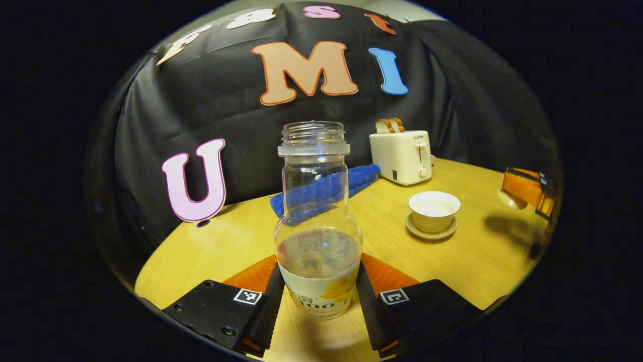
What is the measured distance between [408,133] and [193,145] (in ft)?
2.252

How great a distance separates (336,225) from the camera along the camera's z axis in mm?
85

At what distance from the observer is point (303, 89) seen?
455 mm

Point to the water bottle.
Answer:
(318, 221)

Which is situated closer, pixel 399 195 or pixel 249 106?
pixel 399 195

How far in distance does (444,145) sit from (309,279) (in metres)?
0.970

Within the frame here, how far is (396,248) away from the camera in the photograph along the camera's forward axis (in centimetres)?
19.7

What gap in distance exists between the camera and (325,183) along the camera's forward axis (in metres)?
0.080

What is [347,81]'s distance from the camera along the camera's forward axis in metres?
0.486

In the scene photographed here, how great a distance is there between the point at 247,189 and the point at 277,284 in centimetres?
51.7

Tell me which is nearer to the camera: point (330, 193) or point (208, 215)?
point (330, 193)

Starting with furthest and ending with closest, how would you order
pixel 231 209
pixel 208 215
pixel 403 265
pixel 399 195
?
pixel 231 209, pixel 208 215, pixel 399 195, pixel 403 265

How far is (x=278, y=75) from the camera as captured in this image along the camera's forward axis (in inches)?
16.10

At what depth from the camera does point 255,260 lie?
227mm

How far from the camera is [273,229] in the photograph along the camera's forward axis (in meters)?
0.328

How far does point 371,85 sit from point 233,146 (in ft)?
1.951

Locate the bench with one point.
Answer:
[477,261]

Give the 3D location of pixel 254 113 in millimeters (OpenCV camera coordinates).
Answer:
(-218, -265, 452)

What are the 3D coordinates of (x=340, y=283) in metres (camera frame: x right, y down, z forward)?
(0.012, 0.071, 0.083)
